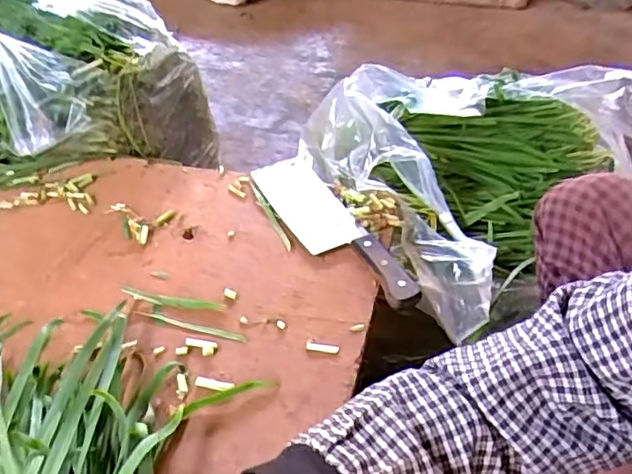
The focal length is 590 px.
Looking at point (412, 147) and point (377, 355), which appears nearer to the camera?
point (412, 147)

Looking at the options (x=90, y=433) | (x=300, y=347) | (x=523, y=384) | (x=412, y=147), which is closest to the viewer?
(x=523, y=384)

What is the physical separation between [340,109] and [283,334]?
12.60 inches

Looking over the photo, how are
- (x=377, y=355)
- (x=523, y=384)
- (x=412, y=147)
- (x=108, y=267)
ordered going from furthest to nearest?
1. (x=377, y=355)
2. (x=412, y=147)
3. (x=108, y=267)
4. (x=523, y=384)

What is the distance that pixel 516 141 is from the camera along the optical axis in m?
0.887

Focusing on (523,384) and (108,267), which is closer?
(523,384)

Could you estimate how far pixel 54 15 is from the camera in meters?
0.856

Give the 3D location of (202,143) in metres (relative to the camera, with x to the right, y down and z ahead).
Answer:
(-0.187, -0.155, 0.976)

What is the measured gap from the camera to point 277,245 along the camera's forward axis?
630 mm

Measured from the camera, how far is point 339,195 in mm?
691

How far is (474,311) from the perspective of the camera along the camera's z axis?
0.630 metres

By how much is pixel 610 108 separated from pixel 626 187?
1.058 feet

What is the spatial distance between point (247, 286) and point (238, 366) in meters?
0.098

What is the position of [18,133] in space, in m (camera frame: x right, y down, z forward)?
(-0.394, -0.137, 0.781)

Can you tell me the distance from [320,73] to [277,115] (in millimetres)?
350

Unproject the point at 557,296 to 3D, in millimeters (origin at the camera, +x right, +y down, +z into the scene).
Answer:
(149, 37, 364)

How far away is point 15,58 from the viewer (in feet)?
2.565

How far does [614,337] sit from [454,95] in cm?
59.7

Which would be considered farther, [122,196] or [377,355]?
[377,355]

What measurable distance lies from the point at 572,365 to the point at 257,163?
123.5 centimetres

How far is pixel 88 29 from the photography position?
2.683 ft

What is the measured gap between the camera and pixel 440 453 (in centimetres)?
32.5

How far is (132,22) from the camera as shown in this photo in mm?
861
